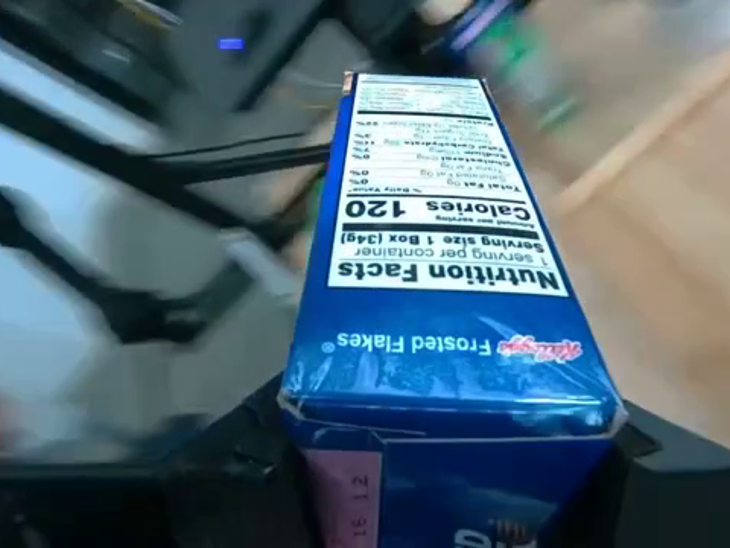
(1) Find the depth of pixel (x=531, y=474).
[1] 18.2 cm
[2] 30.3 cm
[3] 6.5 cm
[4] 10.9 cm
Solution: [3] 6.5 cm
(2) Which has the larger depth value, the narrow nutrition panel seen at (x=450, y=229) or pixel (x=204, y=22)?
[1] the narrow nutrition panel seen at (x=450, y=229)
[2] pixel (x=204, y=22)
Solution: [2] pixel (x=204, y=22)
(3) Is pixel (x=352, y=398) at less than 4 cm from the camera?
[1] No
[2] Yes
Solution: [1] No
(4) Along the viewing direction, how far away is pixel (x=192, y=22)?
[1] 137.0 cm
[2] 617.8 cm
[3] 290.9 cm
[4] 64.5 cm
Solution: [1] 137.0 cm
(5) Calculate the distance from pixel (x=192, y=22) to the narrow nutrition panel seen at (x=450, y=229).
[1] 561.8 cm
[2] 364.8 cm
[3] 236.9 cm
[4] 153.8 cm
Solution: [4] 153.8 cm
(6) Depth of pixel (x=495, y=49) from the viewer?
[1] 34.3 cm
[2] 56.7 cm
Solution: [2] 56.7 cm
